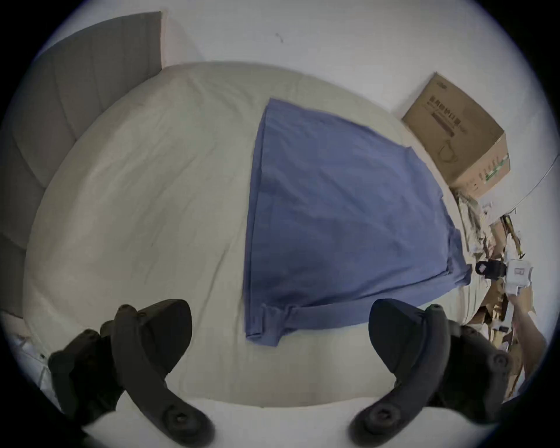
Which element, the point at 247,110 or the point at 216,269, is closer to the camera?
the point at 216,269

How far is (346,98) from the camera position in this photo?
0.547m

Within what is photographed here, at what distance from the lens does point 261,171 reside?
0.750ft

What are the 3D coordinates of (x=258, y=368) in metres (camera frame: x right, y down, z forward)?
(-0.022, 0.145, 0.126)

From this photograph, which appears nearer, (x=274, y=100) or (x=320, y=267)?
(x=320, y=267)

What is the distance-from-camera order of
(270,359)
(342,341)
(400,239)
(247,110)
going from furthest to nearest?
(247,110) → (400,239) → (342,341) → (270,359)

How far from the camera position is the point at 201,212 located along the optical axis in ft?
0.597

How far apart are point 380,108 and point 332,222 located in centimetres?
97.5

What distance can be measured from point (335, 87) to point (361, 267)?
86.8cm

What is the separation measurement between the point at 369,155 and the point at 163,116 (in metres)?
0.473

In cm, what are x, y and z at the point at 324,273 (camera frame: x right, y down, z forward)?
(5.2, 5.8, 18.6)

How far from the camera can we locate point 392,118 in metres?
0.689

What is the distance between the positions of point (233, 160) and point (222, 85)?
34.1 centimetres

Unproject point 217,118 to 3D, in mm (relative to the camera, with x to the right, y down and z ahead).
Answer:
(-121, -207, 265)

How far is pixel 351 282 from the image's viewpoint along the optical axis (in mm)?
189

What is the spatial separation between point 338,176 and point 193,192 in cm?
22.9

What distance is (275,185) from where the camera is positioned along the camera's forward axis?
22.4cm

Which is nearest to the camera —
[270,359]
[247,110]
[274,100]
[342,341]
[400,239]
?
[270,359]

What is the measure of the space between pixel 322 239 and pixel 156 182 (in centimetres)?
23.6

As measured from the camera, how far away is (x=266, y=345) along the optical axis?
139 millimetres

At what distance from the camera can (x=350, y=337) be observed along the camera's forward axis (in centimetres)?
16.1

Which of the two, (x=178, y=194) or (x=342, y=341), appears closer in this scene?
(x=342, y=341)

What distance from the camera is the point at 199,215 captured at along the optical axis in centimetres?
17.9
